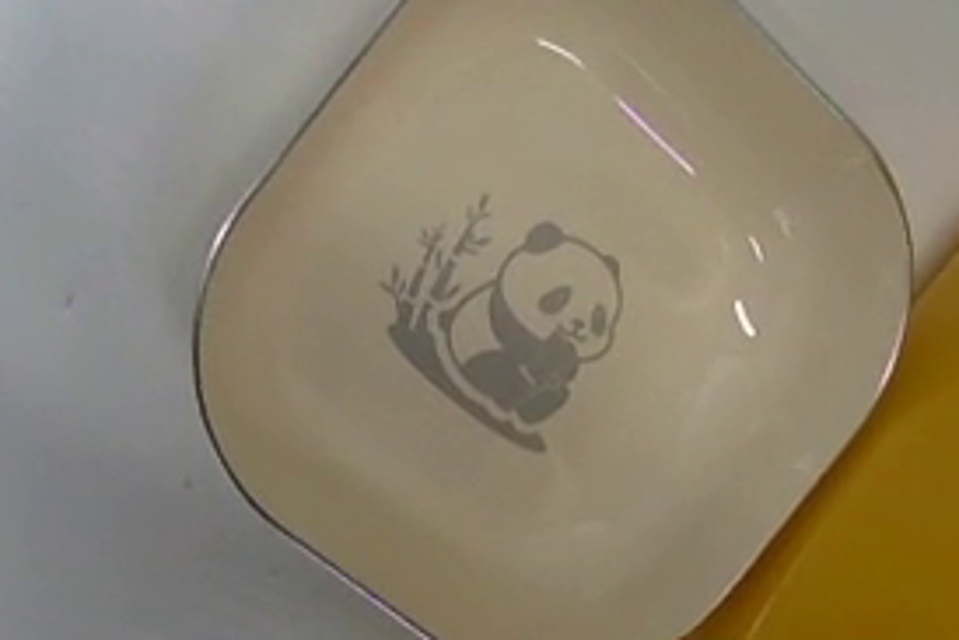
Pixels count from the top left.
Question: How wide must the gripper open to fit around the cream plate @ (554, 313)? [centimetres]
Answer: 13.9

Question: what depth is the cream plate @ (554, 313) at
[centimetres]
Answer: 32.2

